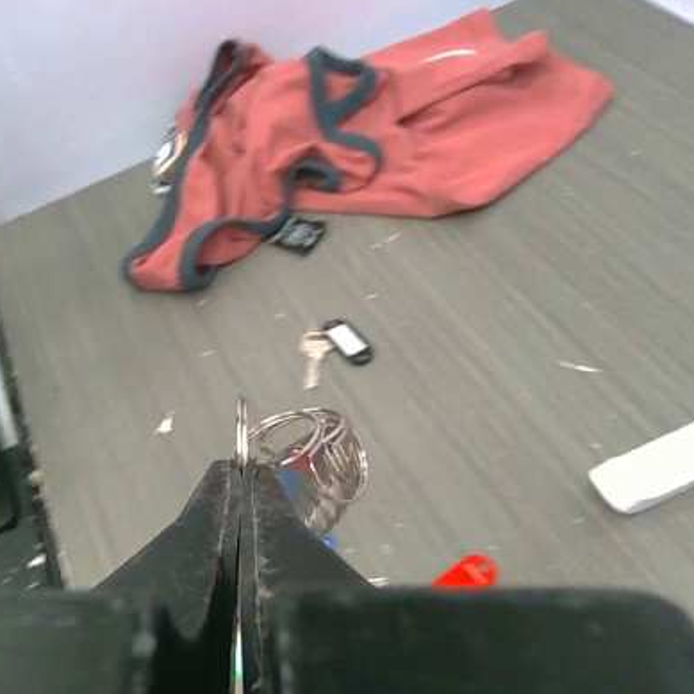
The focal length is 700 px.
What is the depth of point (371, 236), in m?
0.582
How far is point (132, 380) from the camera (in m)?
0.546
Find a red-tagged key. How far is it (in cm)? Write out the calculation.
Pixel: (477, 571)
Endpoints: (446, 571), (498, 571)
Apparent size = 498 - 446 = 52 px
Actual size ≈ 2.9 cm
Distance from the camera = focal length * actual size / apparent size = 700 * 2.9 / 52 = 39.0 cm
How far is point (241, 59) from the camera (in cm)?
66.9
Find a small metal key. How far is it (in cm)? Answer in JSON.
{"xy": [314, 345], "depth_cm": 52.6}
